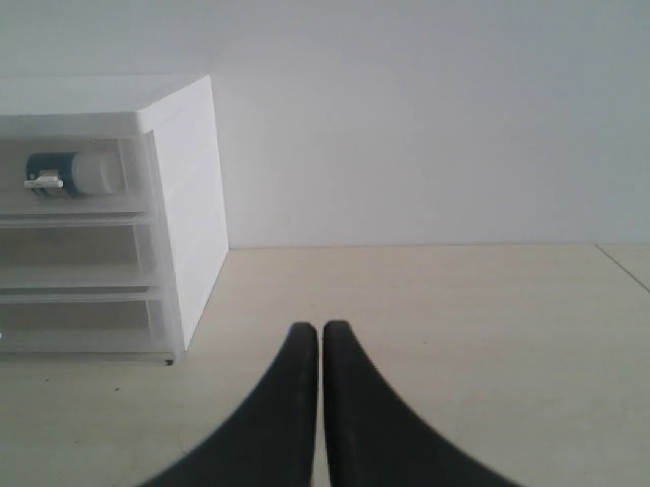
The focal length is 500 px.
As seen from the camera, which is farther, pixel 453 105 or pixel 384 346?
pixel 453 105

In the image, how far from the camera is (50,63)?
60.6cm

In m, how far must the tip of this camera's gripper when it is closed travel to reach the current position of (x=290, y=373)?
0.03

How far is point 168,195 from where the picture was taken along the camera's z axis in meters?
0.44

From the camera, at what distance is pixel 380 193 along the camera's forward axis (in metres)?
0.66

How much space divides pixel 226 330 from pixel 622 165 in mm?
523

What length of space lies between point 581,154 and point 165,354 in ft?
1.77

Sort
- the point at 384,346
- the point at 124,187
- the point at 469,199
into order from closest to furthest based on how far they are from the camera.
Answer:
1. the point at 124,187
2. the point at 384,346
3. the point at 469,199

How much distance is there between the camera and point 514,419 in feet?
1.30

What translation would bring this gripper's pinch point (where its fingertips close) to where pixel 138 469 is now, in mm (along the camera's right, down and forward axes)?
(-132, 145, 242)

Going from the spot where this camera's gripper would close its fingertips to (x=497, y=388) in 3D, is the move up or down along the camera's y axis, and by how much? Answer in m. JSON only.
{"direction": "down", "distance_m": 0.109}

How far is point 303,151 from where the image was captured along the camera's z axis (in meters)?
0.64

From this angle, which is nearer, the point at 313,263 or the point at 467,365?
the point at 467,365

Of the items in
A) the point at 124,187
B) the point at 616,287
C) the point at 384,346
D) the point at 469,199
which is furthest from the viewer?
the point at 469,199

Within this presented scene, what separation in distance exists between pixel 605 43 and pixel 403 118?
24.1 cm

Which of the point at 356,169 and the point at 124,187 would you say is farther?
the point at 356,169

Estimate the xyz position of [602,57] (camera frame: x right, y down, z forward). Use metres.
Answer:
(0.324, -0.192, 0.586)

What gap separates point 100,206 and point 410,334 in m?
0.31

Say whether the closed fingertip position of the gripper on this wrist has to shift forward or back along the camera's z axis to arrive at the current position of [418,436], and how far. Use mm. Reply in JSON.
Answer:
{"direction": "back", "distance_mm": 49}

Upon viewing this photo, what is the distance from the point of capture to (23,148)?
0.42m

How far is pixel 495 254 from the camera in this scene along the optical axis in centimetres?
66.3

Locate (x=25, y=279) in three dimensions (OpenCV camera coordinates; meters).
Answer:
(-0.267, 0.051, 0.454)

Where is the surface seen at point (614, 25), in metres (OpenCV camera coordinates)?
(0.330, -0.223, 0.572)

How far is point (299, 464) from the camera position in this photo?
6.3cm

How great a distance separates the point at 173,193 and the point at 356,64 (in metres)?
0.28

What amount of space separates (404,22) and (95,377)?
0.49 meters

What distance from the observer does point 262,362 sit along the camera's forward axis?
0.47 m
